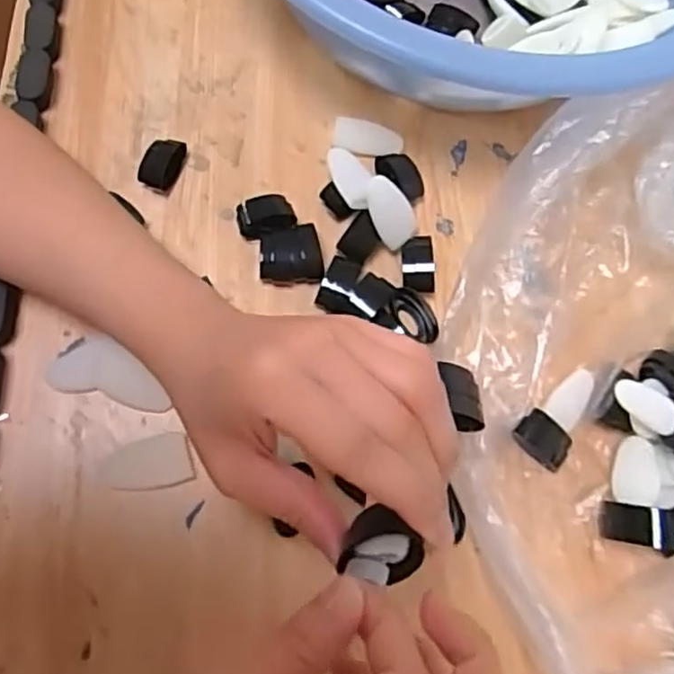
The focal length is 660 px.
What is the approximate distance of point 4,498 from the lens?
0.334 meters

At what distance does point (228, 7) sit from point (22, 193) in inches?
8.78

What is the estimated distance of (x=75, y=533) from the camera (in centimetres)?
33.7

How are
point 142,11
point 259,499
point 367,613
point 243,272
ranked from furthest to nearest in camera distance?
1. point 142,11
2. point 243,272
3. point 259,499
4. point 367,613

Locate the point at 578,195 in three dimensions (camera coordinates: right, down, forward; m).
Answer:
(0.139, -0.085, 0.395)

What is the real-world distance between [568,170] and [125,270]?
22.6cm

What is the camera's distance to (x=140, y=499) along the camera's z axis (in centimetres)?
34.5

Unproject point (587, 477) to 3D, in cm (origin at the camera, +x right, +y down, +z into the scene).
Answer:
(12.7, 6.8, 38.0)

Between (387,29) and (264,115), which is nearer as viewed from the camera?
(387,29)

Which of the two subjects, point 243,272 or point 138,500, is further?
point 243,272

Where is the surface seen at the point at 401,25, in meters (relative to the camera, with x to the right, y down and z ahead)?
(0.032, -0.154, 0.311)

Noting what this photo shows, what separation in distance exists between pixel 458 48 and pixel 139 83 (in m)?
0.215

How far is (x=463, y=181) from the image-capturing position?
425 millimetres

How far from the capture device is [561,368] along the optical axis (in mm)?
386

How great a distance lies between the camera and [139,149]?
1.294ft

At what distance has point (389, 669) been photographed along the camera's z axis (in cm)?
21.0

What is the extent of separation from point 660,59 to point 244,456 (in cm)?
28.3

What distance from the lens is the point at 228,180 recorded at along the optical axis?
40.0 cm

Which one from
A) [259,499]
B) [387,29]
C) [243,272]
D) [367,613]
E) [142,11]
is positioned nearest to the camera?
[367,613]

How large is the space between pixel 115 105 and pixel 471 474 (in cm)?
30.0

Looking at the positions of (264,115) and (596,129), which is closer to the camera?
(596,129)

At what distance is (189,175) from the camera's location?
39.5 cm

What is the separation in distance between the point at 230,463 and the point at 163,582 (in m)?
0.113
